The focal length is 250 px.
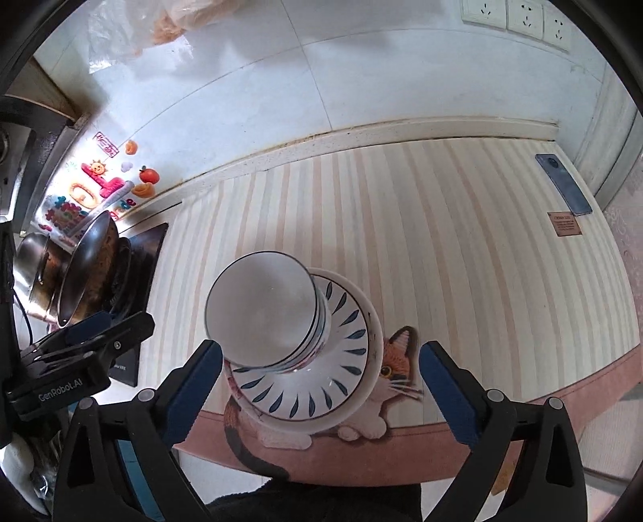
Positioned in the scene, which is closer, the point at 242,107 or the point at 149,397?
the point at 149,397

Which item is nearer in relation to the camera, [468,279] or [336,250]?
[468,279]

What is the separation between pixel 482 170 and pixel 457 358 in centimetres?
32.2

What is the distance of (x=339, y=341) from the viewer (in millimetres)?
283

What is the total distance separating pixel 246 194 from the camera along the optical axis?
0.476 m

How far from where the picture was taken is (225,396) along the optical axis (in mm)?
317

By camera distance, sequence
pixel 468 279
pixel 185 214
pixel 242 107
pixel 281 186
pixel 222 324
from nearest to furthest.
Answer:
pixel 222 324 → pixel 468 279 → pixel 242 107 → pixel 281 186 → pixel 185 214

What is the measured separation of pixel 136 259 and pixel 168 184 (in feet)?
0.676

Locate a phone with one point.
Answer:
(563, 183)

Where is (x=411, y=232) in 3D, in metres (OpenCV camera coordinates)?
(0.132, -0.058, 0.340)

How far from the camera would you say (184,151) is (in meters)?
0.431

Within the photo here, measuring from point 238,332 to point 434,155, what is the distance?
428mm

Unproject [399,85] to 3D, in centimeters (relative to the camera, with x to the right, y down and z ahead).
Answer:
(13.5, -31.8, 31.9)

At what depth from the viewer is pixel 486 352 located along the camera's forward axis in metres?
0.245

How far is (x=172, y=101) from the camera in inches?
12.36

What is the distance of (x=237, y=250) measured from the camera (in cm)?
41.9

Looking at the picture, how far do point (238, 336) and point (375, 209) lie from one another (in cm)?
27.3

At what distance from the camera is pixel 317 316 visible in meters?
0.204
